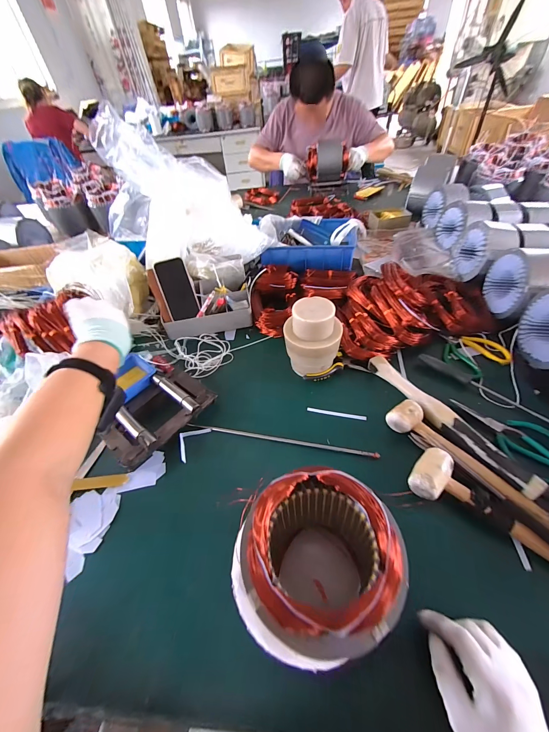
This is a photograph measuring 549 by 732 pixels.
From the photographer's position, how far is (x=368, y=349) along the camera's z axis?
661 mm

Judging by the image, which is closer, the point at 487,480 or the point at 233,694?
the point at 233,694

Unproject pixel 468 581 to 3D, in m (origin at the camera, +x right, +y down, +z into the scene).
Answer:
(0.242, 0.269, 0.364)

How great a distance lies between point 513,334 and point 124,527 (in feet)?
2.910

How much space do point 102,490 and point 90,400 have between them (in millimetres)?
245

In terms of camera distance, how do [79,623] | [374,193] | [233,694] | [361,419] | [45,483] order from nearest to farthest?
1. [45,483]
2. [233,694]
3. [79,623]
4. [361,419]
5. [374,193]

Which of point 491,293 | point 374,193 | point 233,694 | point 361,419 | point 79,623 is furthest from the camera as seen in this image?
point 374,193

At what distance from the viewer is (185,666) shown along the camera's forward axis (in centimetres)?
34.5

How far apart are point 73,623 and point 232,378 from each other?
0.435 metres

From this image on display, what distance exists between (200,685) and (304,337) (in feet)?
1.611

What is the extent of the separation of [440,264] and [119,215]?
3.783 feet

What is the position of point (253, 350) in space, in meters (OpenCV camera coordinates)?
(-0.051, -0.038, 0.705)

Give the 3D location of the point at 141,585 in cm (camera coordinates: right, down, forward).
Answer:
(-18.5, 30.5, 40.5)

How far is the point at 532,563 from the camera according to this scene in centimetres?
37.3

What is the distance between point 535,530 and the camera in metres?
0.375

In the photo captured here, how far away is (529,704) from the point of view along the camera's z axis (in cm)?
26.5

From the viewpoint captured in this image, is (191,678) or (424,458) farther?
(424,458)

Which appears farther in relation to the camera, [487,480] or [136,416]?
[136,416]

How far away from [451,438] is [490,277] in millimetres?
507

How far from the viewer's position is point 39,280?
0.835 metres

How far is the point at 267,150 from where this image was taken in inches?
60.24

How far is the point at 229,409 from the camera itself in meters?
0.609

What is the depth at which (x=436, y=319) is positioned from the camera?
0.696 meters
